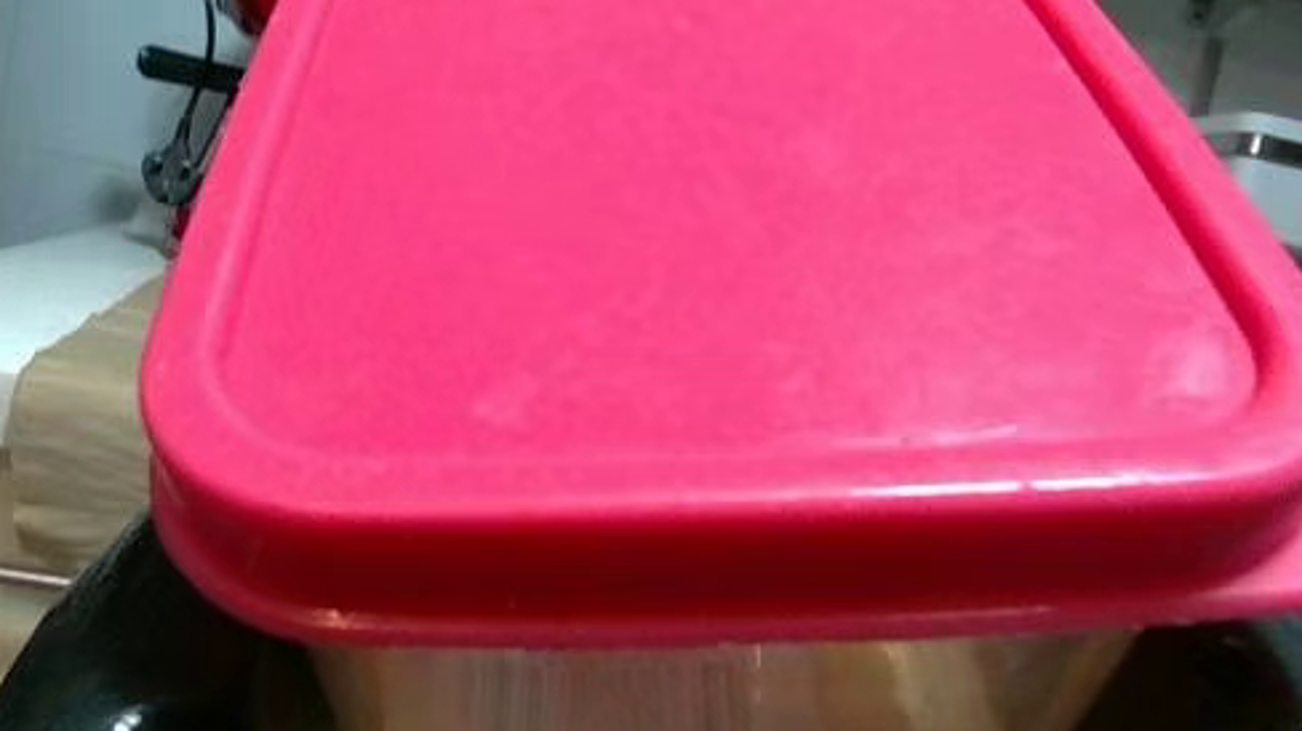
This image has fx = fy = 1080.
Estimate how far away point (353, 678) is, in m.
0.062
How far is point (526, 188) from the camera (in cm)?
6.2
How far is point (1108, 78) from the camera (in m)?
0.066
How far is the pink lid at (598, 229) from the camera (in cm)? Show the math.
Actual span ≈ 5.9 cm
Endpoints: (188, 241), (1253, 211)
Span in the image = √((1253 − 188)² + (241 − 211)²) = 1065 px
Distance from the camera = focal length × actual span ÷ span in the image = 1080 × 5.9 ÷ 1065 = 6.0 cm
